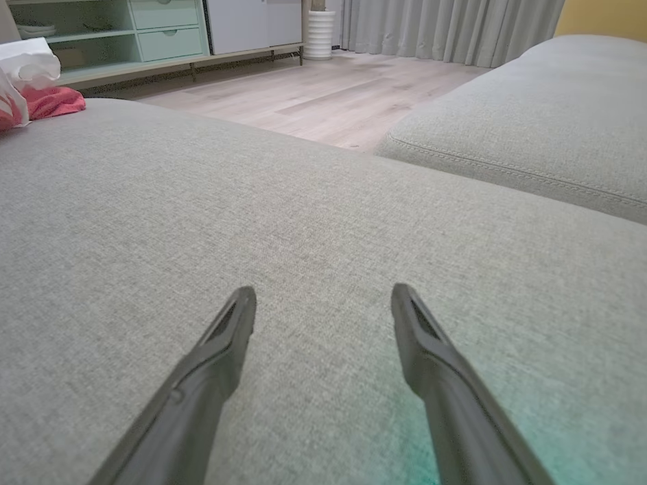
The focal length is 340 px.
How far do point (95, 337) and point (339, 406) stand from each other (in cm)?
8.8

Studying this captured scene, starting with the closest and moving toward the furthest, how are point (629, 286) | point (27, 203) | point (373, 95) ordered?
1. point (629, 286)
2. point (27, 203)
3. point (373, 95)

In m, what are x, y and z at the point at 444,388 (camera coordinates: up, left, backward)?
(-0.031, -0.026, -0.071)

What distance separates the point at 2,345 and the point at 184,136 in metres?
0.22

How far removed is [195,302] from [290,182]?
11.3cm

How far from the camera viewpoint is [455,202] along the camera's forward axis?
20.8 cm

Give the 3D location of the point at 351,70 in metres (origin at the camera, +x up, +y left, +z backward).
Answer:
(1.380, -0.225, -2.815)

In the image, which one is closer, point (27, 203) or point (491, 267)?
point (491, 267)

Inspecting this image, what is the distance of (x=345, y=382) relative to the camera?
101 mm

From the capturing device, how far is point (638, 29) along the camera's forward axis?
1840 millimetres

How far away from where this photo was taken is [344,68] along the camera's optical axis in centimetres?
286.3

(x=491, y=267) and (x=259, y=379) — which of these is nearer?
(x=259, y=379)

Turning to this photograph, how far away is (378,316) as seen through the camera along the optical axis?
12.3cm

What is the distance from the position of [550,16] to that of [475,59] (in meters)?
0.61

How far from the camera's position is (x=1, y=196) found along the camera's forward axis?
201 millimetres

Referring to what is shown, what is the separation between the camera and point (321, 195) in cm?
20.5

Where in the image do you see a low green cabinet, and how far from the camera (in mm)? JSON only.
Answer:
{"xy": [140, 29], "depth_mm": 1831}

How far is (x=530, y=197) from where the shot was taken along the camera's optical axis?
0.742 feet
